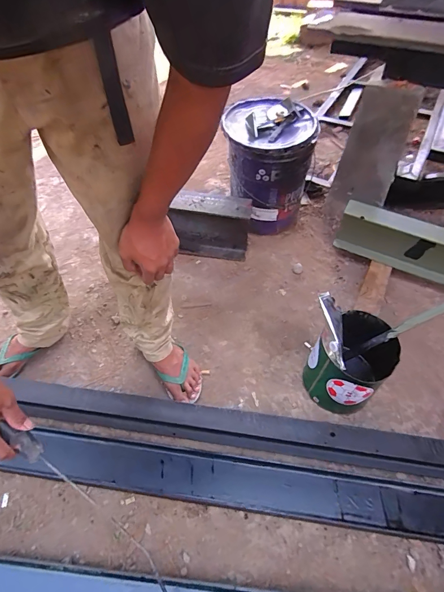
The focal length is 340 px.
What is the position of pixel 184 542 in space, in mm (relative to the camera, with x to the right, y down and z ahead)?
(-79, 516, 716)

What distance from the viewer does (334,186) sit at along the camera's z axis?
1.325m

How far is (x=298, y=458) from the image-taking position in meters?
0.828

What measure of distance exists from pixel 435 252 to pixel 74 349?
1.145m

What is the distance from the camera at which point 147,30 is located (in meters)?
0.466

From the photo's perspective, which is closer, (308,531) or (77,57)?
(77,57)

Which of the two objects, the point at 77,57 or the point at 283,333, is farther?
the point at 283,333

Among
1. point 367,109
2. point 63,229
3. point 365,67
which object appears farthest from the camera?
point 365,67

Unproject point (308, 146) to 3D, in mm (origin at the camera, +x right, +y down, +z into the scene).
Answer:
(266, -461, 1054)

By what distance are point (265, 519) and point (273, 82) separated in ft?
8.449

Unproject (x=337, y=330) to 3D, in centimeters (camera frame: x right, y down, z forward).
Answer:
(25.5, 7.7, 75.5)

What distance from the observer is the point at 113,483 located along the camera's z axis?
2.401 ft

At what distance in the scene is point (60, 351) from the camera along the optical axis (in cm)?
101.2

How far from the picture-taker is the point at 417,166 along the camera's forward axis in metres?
1.282

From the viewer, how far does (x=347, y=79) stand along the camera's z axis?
87.58 inches

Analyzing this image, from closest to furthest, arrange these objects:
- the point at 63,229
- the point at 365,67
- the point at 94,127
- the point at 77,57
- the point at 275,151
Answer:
the point at 77,57 → the point at 94,127 → the point at 275,151 → the point at 63,229 → the point at 365,67

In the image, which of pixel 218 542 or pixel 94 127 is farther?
pixel 218 542

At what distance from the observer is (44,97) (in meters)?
0.447

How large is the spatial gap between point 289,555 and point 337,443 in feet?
0.819

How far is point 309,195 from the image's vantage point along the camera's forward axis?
147.2cm

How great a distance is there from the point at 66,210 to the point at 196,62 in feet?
4.442

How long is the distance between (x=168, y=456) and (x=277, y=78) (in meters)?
2.503

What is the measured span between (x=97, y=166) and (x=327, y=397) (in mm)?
750
